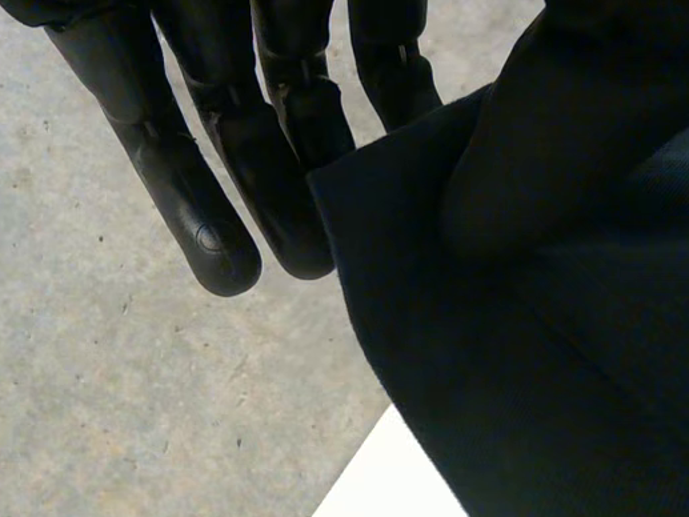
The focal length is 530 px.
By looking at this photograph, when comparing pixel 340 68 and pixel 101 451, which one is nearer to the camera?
pixel 101 451

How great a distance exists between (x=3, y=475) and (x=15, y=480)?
0.011 metres

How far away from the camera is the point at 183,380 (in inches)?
19.32

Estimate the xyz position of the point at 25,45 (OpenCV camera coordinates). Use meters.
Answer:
(-0.295, -0.197, 0.501)

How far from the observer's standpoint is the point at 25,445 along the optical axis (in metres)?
0.458

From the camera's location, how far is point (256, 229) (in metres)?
0.524

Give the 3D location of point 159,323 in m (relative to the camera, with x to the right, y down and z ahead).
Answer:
(-0.173, 0.061, 0.493)

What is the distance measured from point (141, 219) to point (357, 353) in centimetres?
24.6

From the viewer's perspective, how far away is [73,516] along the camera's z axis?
458 mm

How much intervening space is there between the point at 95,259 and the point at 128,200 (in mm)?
62

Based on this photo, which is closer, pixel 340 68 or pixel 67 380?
pixel 67 380

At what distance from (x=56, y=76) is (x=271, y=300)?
28.9cm

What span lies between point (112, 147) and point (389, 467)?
1.263 ft

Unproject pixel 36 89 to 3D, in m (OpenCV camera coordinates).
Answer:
(-0.284, -0.156, 0.498)

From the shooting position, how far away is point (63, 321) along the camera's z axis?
18.77 inches

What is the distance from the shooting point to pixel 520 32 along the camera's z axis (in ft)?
2.023

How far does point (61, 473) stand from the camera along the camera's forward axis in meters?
0.460

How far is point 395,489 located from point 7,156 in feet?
1.458

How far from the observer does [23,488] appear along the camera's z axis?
1.486 feet

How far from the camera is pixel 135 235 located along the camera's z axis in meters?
0.499
